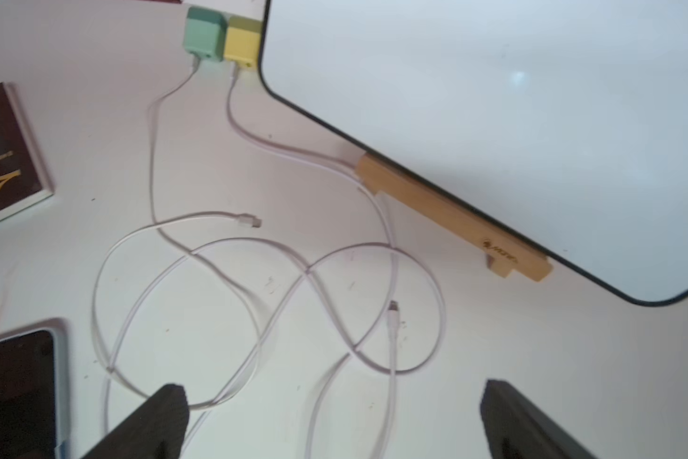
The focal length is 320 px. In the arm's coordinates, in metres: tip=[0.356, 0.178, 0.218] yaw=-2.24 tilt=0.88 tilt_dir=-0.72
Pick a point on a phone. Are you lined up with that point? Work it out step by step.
Phone: pixel (12, 412)
Going straight down, the gripper lands at: (317, 382)
Gap right in the picture: about -0.245 m
Gap up in the picture: about -0.021 m
Picture right, in the arm's axes = (cos(yaw), sin(yaw)) = (cos(-2.24), sin(-2.24)) = (-0.620, -0.784)
Picture up, in the arm's axes = (-sin(yaw), cos(yaw)) = (0.784, -0.620)
Move = gap right * picture right + gap up * picture up = -0.245 * (-0.620, -0.784) + (-0.021) * (0.784, -0.620) = (0.135, 0.205) m
New position = tip + move = (0.356, 0.178) + (0.135, 0.205) = (0.491, 0.383) m
Distance to move = sqrt(0.135^2 + 0.205^2) = 0.245 m
Lined up (within 0.02 m)? 0.245 >= 0.02, so no
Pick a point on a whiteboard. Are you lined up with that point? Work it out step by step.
Whiteboard: pixel (569, 81)
Going straight down, the gripper lands at: (317, 382)
Gap right in the picture: about 0.169 m
Gap up in the picture: about 0.181 m
Picture right, in the arm's axes = (cos(yaw), sin(yaw)) = (cos(-2.24), sin(-2.24)) = (-0.620, -0.784)
Picture up, in the arm's axes = (-sin(yaw), cos(yaw)) = (0.784, -0.620)
Move = gap right * picture right + gap up * picture up = 0.169 * (-0.620, -0.784) + 0.181 * (0.784, -0.620) = (0.037, -0.245) m
New position = tip + move = (0.356, 0.178) + (0.037, -0.245) = (0.393, -0.067) m
Distance to move = sqrt(0.037^2 + (-0.245)^2) = 0.248 m
Lined up (within 0.02 m)? 0.248 >= 0.02, so no
